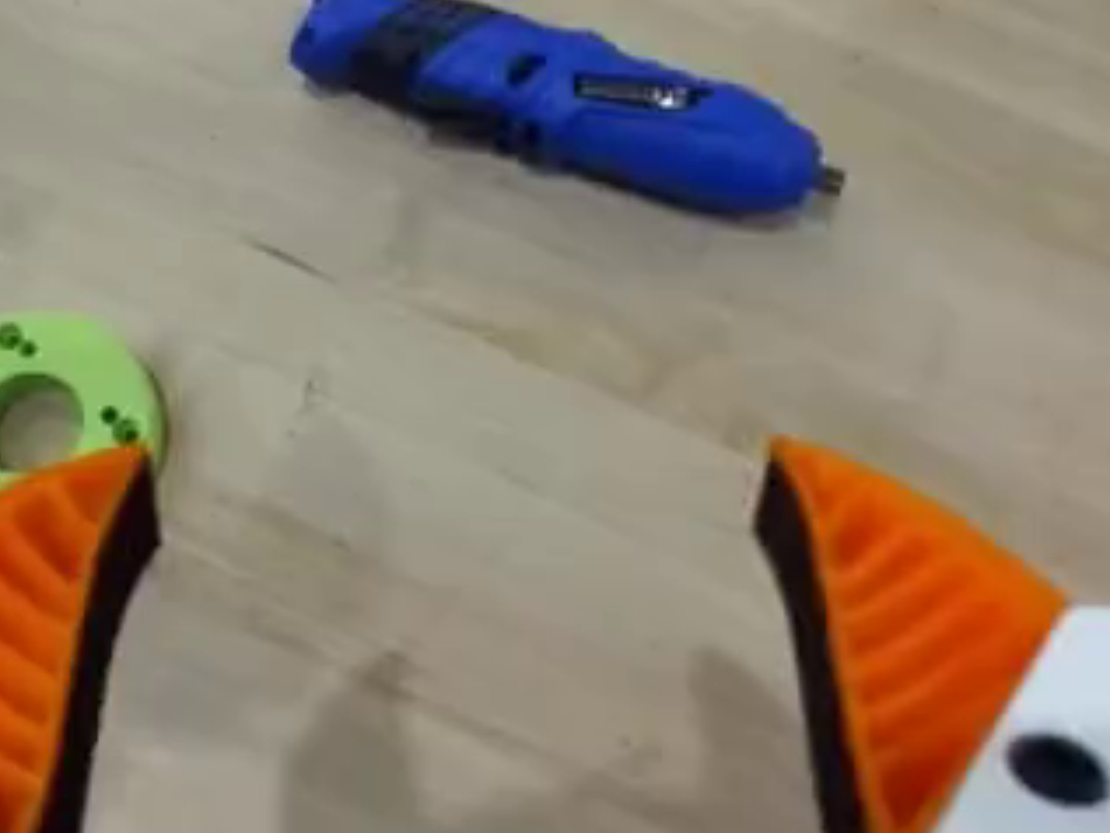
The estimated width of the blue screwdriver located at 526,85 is 52 millimeters.
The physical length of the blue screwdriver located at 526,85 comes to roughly 220 millimeters.
